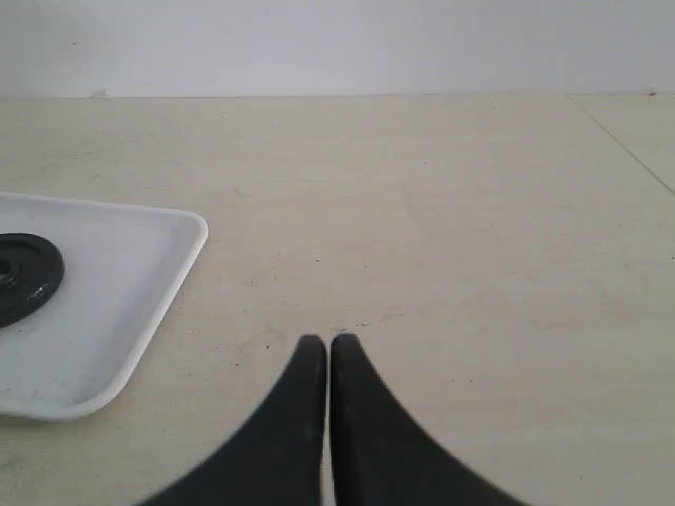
> What is the direct line distance between the point at x=382, y=71 and the point at x=408, y=281?
A) 71 cm
B) 35 cm
C) 145 cm
B)
> Measure the straight-line distance from the point at x=29, y=122 to the point at x=41, y=254.
A) 27 cm
B) 13 cm
A)
> what's the gap in depth from the point at x=239, y=210 to the point at x=382, y=71
A) 32 cm
B) 19 cm
B)
> What's nearer the camera in this picture, the point at x=41, y=254 or the point at x=29, y=122?
A) the point at x=41, y=254
B) the point at x=29, y=122
A)
> What depth does the camera see the point at x=641, y=306 at?
A) 36 cm
B) 77 cm
A)
